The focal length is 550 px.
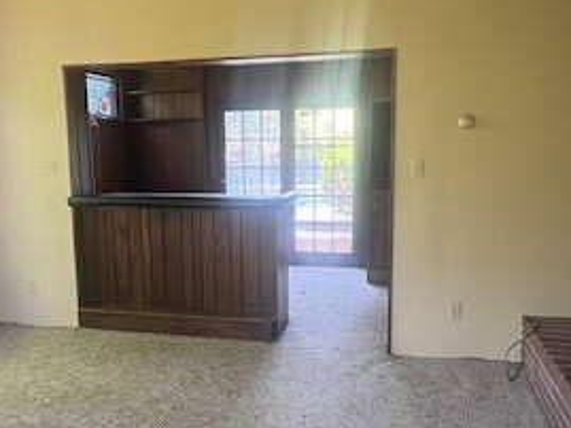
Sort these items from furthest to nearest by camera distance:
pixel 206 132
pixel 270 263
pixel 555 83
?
pixel 206 132, pixel 270 263, pixel 555 83

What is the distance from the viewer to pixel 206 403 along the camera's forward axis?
3054 mm

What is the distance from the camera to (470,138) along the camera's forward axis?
345cm

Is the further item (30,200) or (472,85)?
(30,200)

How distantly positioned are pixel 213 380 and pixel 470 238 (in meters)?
1.86

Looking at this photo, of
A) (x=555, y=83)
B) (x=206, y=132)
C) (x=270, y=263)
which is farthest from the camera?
(x=206, y=132)

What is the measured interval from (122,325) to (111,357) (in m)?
0.54

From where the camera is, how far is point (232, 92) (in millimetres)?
6393

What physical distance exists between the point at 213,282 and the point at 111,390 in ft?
3.86

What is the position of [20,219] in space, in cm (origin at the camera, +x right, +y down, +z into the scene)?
(-213, 4, 431)

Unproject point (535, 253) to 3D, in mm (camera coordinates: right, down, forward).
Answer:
(1567, 246, 3483)

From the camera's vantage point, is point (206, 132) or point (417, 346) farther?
point (206, 132)

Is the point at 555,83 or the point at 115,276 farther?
the point at 115,276

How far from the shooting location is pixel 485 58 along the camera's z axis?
3363 mm

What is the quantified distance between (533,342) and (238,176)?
410 cm

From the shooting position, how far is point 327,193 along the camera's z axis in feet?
21.4

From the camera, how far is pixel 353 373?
136 inches

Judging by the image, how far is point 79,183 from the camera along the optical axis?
13.8 ft

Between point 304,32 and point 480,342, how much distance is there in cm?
234

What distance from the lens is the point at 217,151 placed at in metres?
6.46

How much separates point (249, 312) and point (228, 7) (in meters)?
2.19

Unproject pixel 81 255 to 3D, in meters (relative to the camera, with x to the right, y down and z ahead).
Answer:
(-1.63, 0.33, 4.31)

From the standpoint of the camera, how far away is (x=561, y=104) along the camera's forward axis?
10.9 ft
